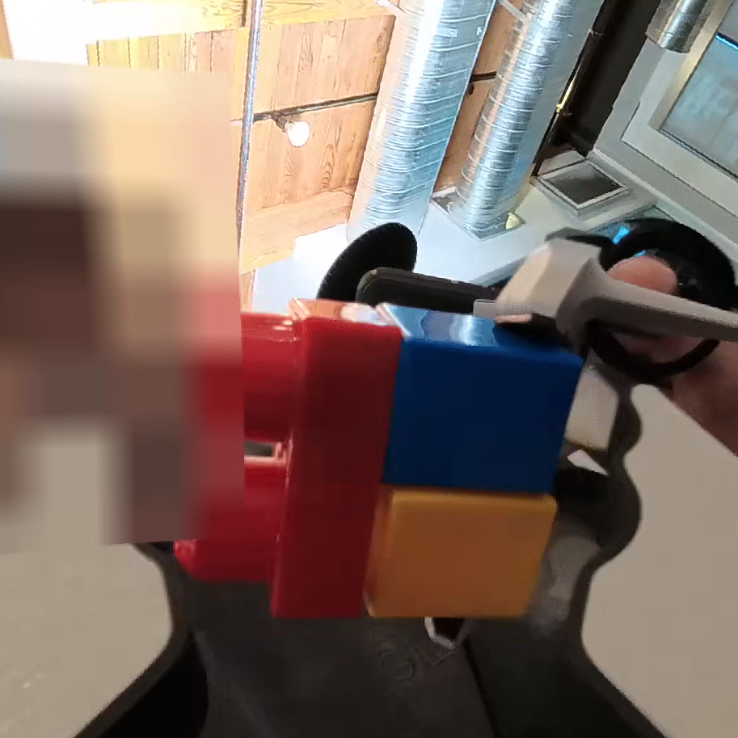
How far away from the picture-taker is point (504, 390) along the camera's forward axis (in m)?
0.13

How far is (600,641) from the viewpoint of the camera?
2.71 inches

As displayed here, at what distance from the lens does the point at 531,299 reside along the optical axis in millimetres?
128

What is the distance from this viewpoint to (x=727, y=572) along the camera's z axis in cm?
7.8

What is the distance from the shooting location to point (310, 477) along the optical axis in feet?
0.40

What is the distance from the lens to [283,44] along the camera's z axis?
128.42 inches

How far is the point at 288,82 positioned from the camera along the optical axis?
3454 mm

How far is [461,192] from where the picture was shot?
13.605 feet
